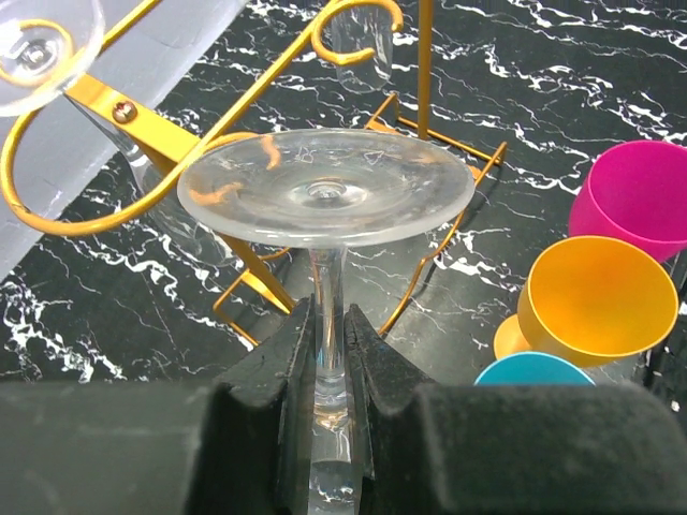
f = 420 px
Which object has the greater depth, pixel (x=94, y=96) or pixel (x=357, y=342)?
A: pixel (x=94, y=96)
B: pixel (x=357, y=342)
Answer: A
Of the two, pixel (x=618, y=288) and pixel (x=348, y=120), which is closest to the camera?
A: pixel (x=618, y=288)
B: pixel (x=348, y=120)
Answer: A
What distance separates pixel (x=249, y=82) from the camera?
A: 37.7 centimeters
B: 63.0 centimeters
C: 22.6 centimeters
D: 105.3 centimeters
Answer: B
